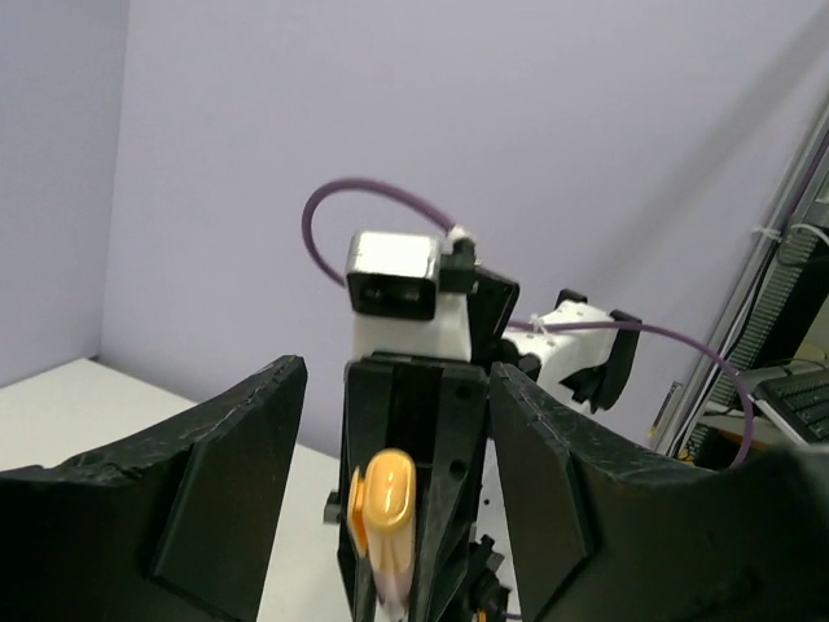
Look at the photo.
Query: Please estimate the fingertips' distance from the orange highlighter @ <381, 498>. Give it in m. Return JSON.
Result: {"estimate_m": 0.037}
